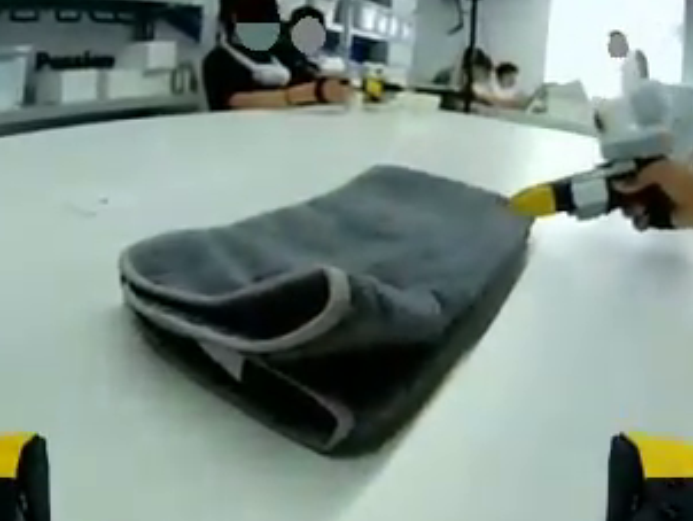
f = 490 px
Measured in 3D, the distance from the point at column 600, row 106 to the point at column 3, row 30 is 274.9 cm.
The estimated distance from the point at column 154, row 506 to the point at column 522, row 503 is 12.9 cm.
Between the point at column 154, row 506 and the point at column 625, row 405, the one that lies farther from the camera is the point at column 625, row 405.
The point at column 1, row 347 lies at a distance from the point at column 625, row 405 of about 31.7 cm.
In the depth comparison of the point at column 600, row 106 and the point at column 1, row 347, the closer one is the point at column 1, row 347.
Along the viewing axis, the point at column 3, row 30 lies beyond the point at column 223, row 418 by 170.5 cm.
